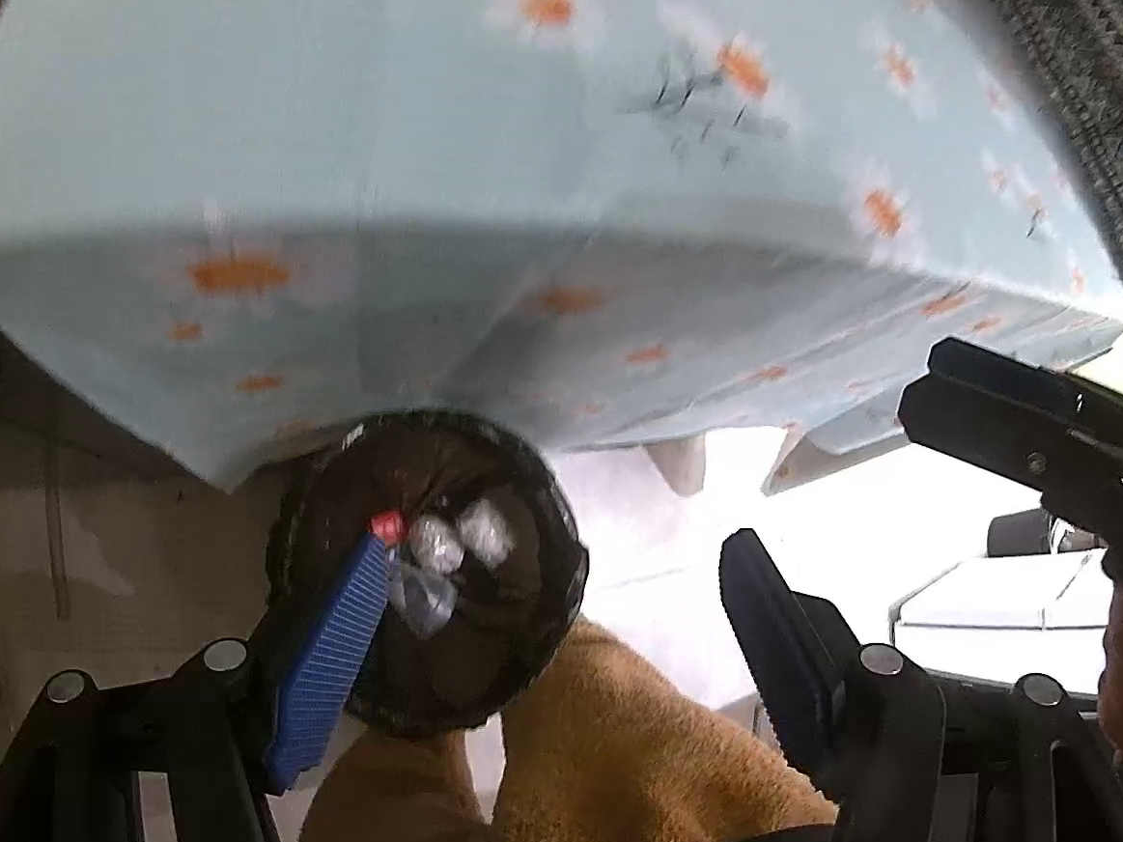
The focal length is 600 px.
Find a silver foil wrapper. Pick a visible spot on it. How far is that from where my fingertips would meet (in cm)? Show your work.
Where the fingertips would meet: pixel (557, 544), depth ≈ 13.1 cm
Silver foil wrapper: pixel (483, 526), depth ≈ 50.7 cm
Ahead = object depth − fingertip depth = 50.7 − 13.1 = 37.6 cm
Right of the fingertips ≈ -6.5 cm
Down from the fingertips ≈ 8.5 cm
Total distance = √(ahead² + right² + down²) = √(37.6² + (-6.5)² + 8.5²) = 39.1 cm
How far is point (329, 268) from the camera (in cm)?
14.0
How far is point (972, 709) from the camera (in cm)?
6.1
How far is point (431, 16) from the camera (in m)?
0.136
